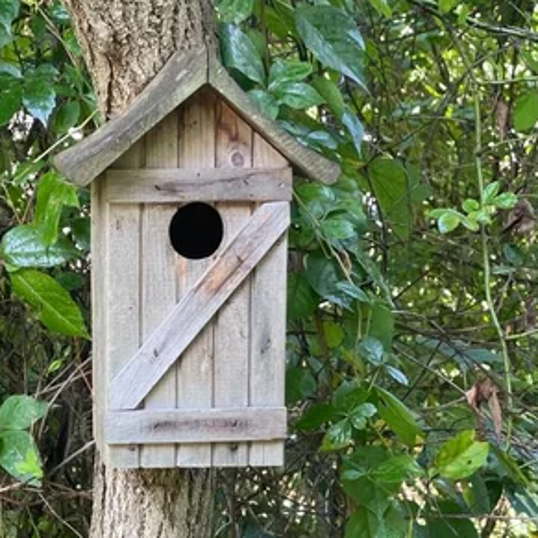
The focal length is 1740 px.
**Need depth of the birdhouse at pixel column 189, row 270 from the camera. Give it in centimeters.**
123.4 cm

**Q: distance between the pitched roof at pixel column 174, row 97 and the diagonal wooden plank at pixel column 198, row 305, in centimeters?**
14.9 cm

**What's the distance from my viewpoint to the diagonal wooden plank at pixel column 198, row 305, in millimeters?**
1235 mm

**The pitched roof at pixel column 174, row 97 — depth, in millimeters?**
1189 mm

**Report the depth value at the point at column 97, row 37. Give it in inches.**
48.1 in

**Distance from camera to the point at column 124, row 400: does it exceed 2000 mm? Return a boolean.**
False

